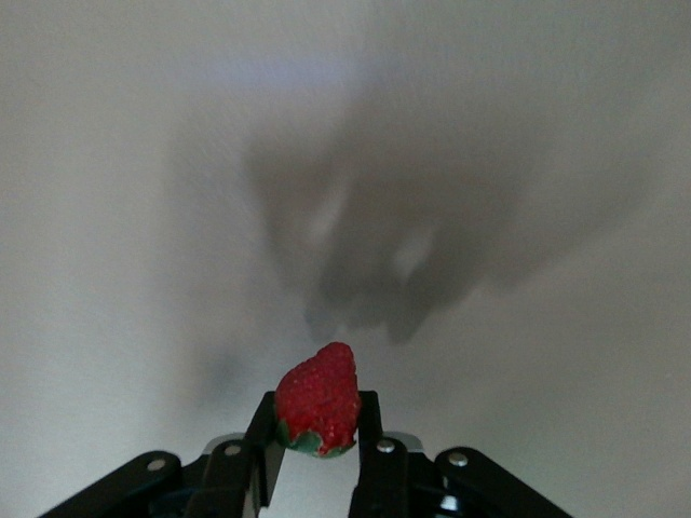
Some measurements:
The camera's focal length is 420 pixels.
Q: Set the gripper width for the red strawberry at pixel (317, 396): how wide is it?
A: 2.7 centimeters
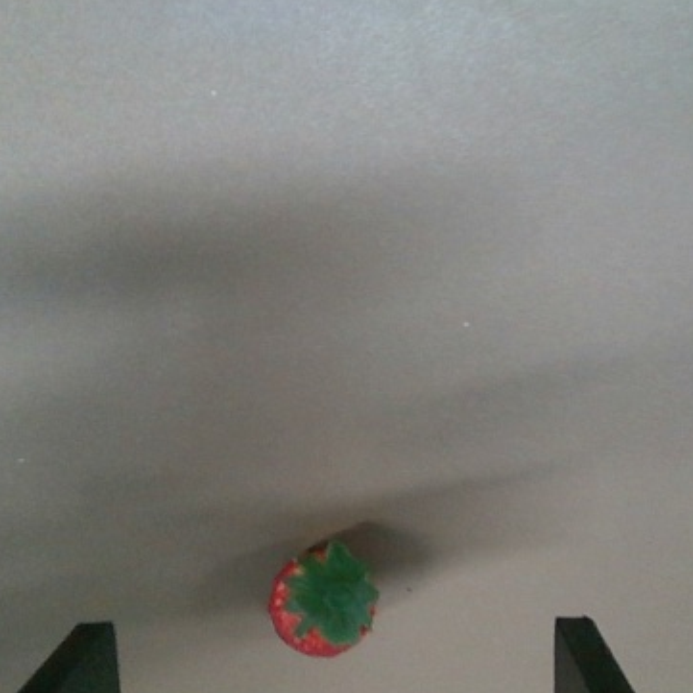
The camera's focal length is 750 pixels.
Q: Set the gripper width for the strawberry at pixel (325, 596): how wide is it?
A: 3.1 centimeters
